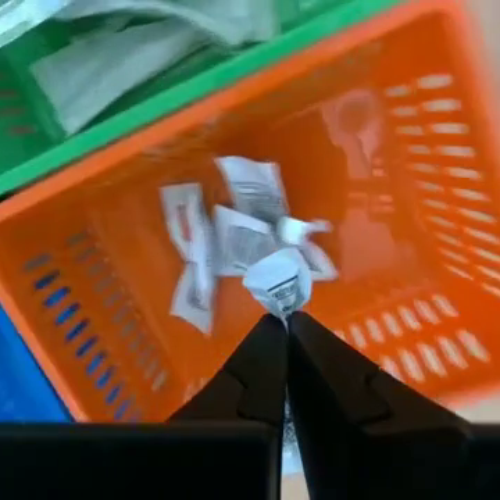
**Question:** right or left: where does the orange tray at <370, 115> have to go to get to the small white packet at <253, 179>?
A. right
B. left
**Answer:** B

**Question:** Quick check: is the small white packet more than 3.5 centimetres wide?
A. No
B. Yes
**Answer:** A

